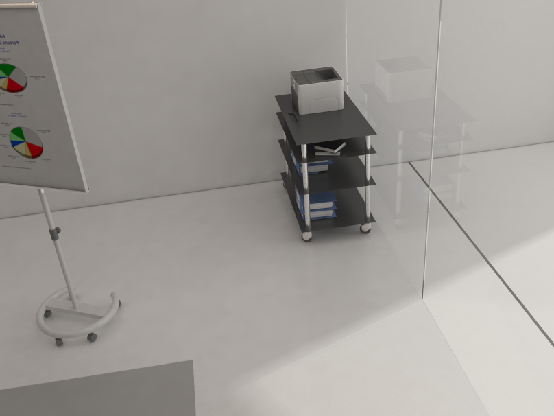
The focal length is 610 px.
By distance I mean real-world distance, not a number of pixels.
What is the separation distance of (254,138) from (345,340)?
86.2 inches

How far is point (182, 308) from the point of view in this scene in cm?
410

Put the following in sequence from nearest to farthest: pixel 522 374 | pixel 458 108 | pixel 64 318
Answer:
pixel 522 374, pixel 458 108, pixel 64 318

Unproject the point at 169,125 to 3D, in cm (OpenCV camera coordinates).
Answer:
(-92, -70, 512)

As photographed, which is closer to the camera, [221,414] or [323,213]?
[221,414]

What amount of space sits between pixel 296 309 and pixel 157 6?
2.52 m

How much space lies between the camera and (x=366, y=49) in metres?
4.45

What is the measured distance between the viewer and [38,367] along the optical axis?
371cm

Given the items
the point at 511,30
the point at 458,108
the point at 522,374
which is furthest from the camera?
the point at 458,108

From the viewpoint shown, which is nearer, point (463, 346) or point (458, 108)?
point (458, 108)

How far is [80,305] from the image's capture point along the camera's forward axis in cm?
403

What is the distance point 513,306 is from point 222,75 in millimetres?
3083

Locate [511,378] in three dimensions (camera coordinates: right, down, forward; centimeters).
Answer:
(109, 79, 288)

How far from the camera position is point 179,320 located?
13.1 feet

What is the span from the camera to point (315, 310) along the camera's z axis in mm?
3999

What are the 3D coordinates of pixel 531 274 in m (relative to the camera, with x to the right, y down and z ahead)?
(1.05, 0.27, 2.55)

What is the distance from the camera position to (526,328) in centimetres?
267

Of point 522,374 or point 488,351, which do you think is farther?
point 488,351

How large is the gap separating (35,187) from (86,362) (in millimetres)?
1120

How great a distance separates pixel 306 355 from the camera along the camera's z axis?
3.66m

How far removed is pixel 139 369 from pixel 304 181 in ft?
5.62

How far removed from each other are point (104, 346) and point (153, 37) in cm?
239

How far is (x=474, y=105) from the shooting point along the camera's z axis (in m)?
2.84
